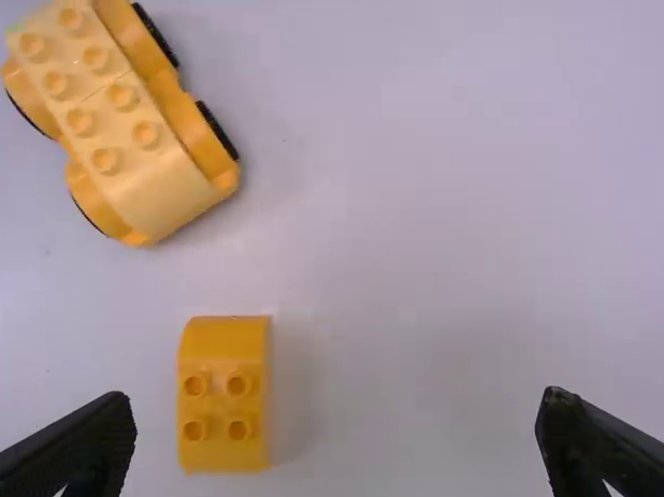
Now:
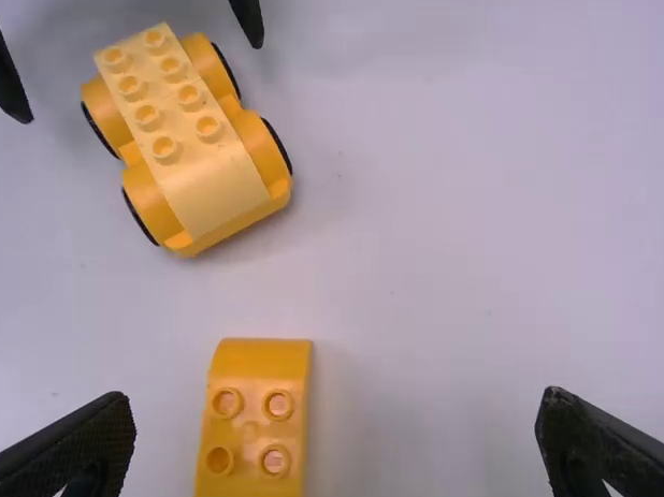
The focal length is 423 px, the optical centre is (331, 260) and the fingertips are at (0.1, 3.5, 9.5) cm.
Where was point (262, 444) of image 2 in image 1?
[229, 416]
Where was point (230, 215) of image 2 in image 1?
[178, 214]
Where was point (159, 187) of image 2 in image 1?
[105, 196]
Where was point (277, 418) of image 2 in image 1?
[240, 395]
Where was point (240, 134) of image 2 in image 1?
[177, 132]
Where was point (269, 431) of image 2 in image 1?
[234, 405]
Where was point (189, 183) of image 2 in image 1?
[134, 190]
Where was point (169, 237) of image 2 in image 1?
[122, 236]
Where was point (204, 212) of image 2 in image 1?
[153, 215]
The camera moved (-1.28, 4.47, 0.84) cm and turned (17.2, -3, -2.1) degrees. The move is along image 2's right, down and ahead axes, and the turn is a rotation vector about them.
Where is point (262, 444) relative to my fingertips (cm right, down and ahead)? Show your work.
Match in image 1: (229, 416)
Lens distortion: small
Without the rotation = (229, 416) rotated by (-17.2, 3, 2.1) degrees = (227, 576)
Shift in y = 576 - 444 = 132 px
Pixels from centre = 576 - 260 = 316 px
Depth = (focal length * move down - pixels from centre * move ahead) / shift = (423 * 4.47 - 316 * 0.84) / 132 = (1890.81 - 265.44) / 132 = 1625.37 / 132 = 12.3 cm
Right of the camera = (x - centre x) * depth / focal length = (262 - 331) * 12.3 / 423 = -2.0 cm
Down from the camera = (y - centre y) * depth / focal length = (444 - 260) * 12.3 / 423 = 5.4 cm
From the fingertips = (right, down, depth) - fingertips = (-2.0, 5.4, 12.3) - (0.1, 3.5, 9.5) = (-2.1, 1.9, 2.8) cm
Is that point where the fingertips would close? no
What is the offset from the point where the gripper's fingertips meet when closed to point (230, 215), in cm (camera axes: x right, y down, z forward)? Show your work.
Match in image 1: (178, 214)
Lens distortion: small
Without the rotation = (178, 214) rotated by (-17.2, 3, 2.1) degrees = (201, 337)
Shift in y = 337 - 215 = 122 px
Pixels from centre = 337 - 260 = 77 px
Depth = (focal length * move down - pixels from centre * move ahead) / shift = (423 * 4.47 - 77 * 0.84) / 122 = (1890.81 - 64.68) / 122 = 1826.13 / 122 = 15.0 cm
Right of the camera = (x - centre x) * depth / focal length = (230 - 331) * 15.0 / 423 = -3.6 cm
Down from the camera = (y - centre y) * depth / focal length = (215 - 260) * 15.0 / 423 = -1.6 cm
From the fingertips = (right, down, depth) - fingertips = (-3.6, -1.6, 15.0) - (0.1, 3.5, 9.5) = (-3.7, -5.1, 5.5) cm
Is that point where the fingertips would close? no
